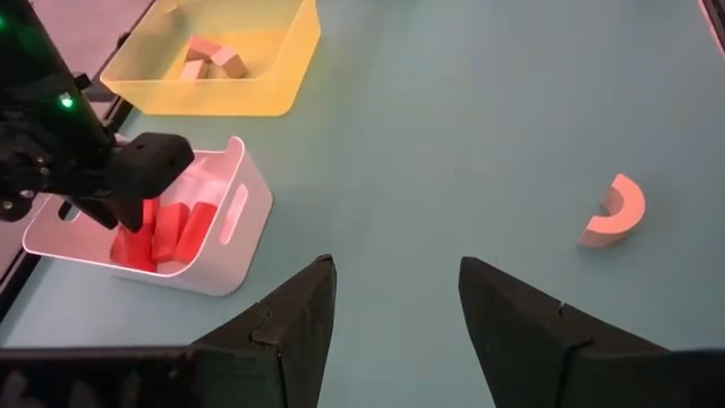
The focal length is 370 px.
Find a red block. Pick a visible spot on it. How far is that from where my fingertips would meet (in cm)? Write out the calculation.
Where the fingertips would meet: pixel (399, 271), depth ≈ 11.0 cm
Red block: pixel (197, 227), depth ≈ 36.7 cm
Ahead = object depth - fingertip depth = 36.7 - 11.0 = 25.7 cm
Right of the fingertips ≈ -17.9 cm
Down from the fingertips ≈ 0.1 cm
Total distance = sqrt(ahead^2 + right^2 + down^2) = sqrt(25.7^2 + (-17.9)^2 + 0.1^2) = 31.3 cm
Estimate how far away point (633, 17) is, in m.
0.419
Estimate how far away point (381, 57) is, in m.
0.474
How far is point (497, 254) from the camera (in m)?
0.318
